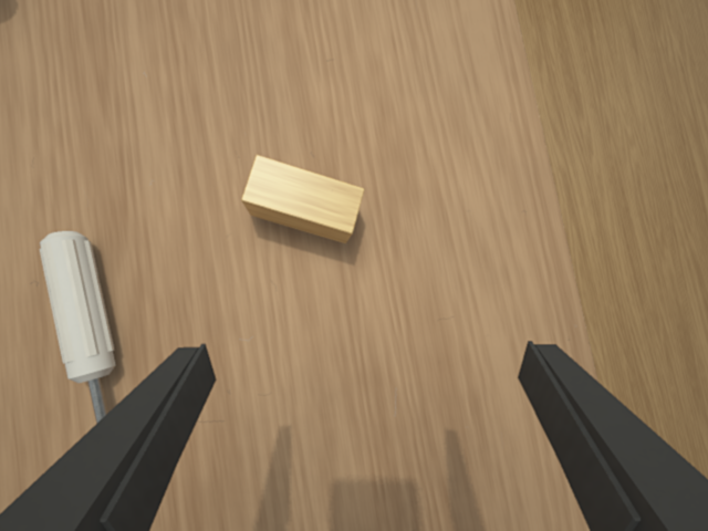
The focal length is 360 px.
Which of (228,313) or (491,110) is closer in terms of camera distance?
(228,313)

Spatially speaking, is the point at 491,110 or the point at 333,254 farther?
the point at 491,110

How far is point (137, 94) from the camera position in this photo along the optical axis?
185mm

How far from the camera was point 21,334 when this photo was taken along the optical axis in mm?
167

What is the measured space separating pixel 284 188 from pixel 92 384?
4.75 inches

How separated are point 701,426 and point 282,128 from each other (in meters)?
1.444

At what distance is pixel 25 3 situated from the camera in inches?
7.18

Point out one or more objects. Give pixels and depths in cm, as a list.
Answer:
- screwdriver (79, 312): 15.5 cm
- block (302, 199): 16.2 cm

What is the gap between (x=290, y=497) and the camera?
0.573ft

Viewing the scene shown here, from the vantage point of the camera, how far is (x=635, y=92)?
1.108 metres

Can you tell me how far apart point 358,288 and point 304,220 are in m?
0.049

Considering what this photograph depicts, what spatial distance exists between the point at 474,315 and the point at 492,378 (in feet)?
0.118

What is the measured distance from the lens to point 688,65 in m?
1.147

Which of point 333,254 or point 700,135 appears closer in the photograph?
point 333,254

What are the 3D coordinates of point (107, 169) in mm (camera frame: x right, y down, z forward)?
(-122, -48, 179)

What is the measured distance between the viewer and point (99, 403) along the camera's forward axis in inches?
6.22

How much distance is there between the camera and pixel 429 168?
0.202 metres

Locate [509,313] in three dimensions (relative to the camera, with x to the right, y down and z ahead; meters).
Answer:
(0.088, 0.027, 0.200)
